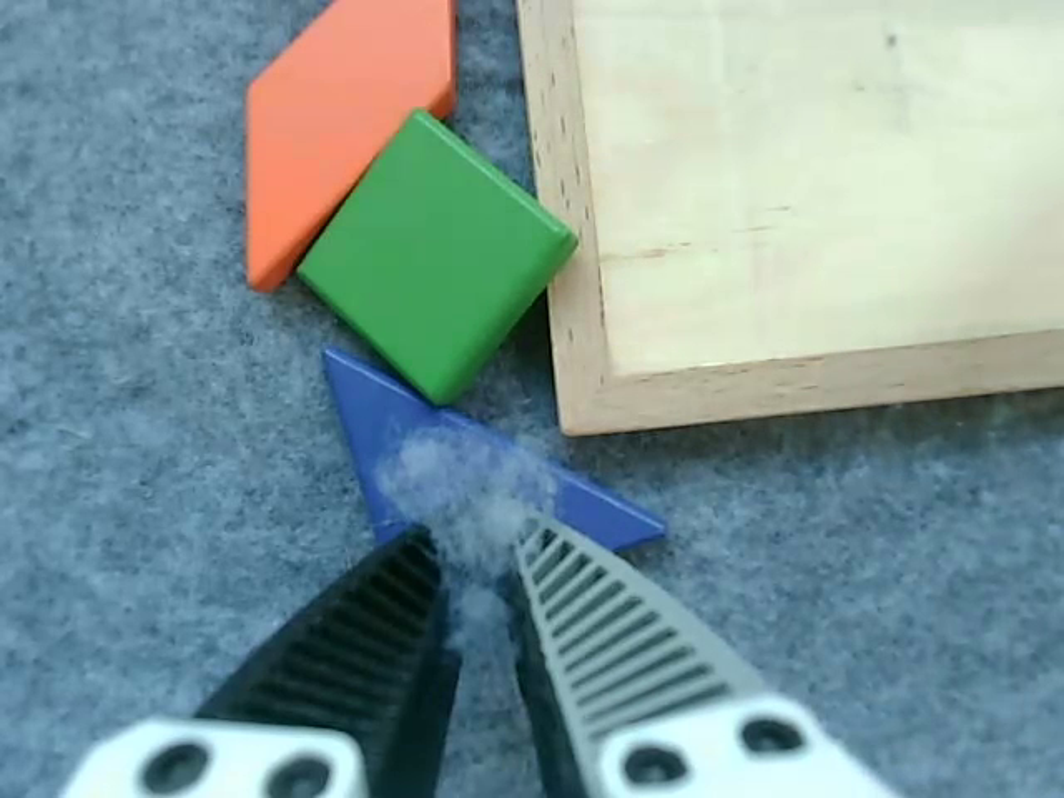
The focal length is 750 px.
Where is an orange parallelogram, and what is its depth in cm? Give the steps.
Location: (343, 127)
Edge pixels: (272, 61), (371, 160)
Apparent size = sqrt((371 - 272)^2 + (160 - 61)^2) = 140 px
Physical size: about 2.5 cm
Depth = focal length * physical size / apparent size = 750 * 2.5 / 140 = 13.4 cm
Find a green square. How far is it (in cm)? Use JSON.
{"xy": [436, 251], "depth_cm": 11.9}
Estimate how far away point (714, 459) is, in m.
0.13
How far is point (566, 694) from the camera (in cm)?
7.9
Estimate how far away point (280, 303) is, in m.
0.13
